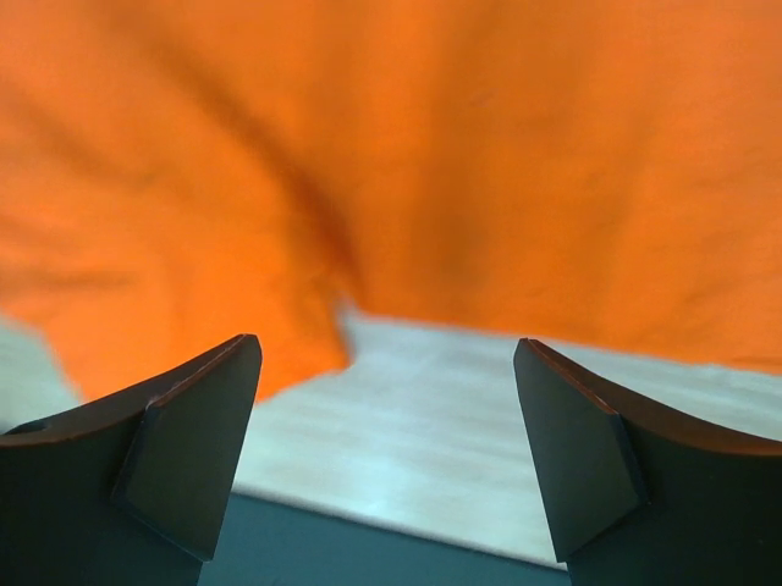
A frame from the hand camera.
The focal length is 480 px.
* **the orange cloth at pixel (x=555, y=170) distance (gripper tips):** 11.1 centimeters
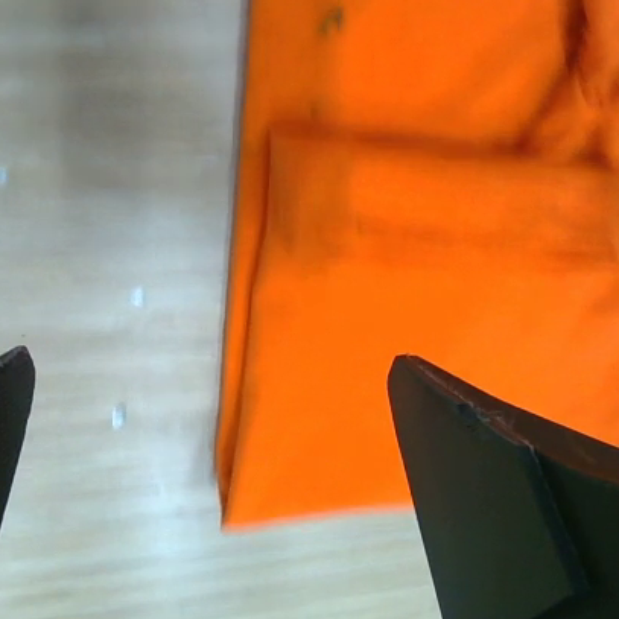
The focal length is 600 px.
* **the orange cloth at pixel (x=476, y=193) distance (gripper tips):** 11.4 centimeters
